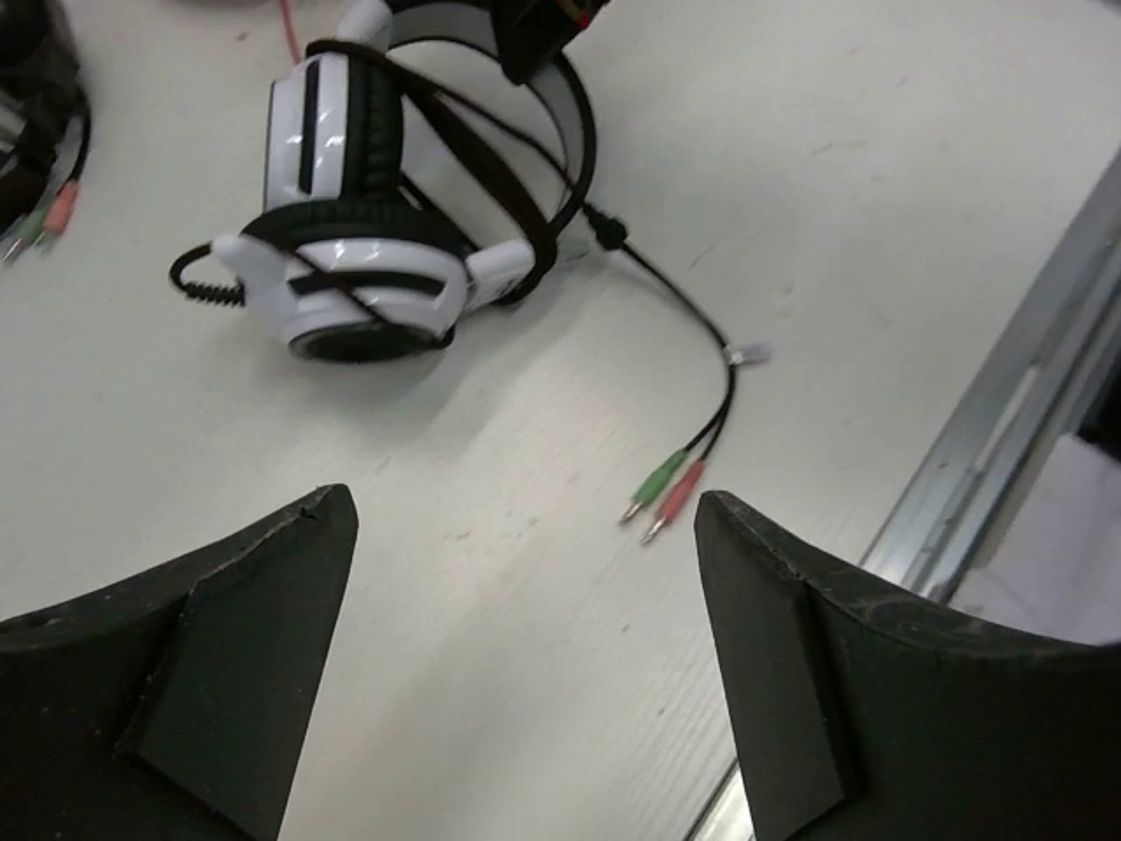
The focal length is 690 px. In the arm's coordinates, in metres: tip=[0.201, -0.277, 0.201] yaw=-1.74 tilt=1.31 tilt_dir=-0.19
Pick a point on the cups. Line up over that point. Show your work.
Cups: at (359, 228)
Spot straight below the gripper: (514, 626)
Error right in the picture: about -0.068 m
Error up in the picture: about 0.143 m
Picture right, in the arm's axes = (cos(yaw), sin(yaw)) = (cos(-1.74), sin(-1.74)) = (-0.168, -0.986)
Picture up, in the arm's axes = (-sin(yaw), cos(yaw)) = (0.986, -0.168)
Move = error right * picture right + error up * picture up = -0.068 * (-0.168, -0.986) + 0.143 * (0.986, -0.168) = (0.152, 0.043) m
Goal = tip + move = (0.201, -0.277) + (0.152, 0.043) = (0.353, -0.234) m
Length of the move = sqrt(0.152^2 + 0.043^2) = 0.158 m
Lined up already (within 0.02 m)? 0.158 >= 0.02, so no
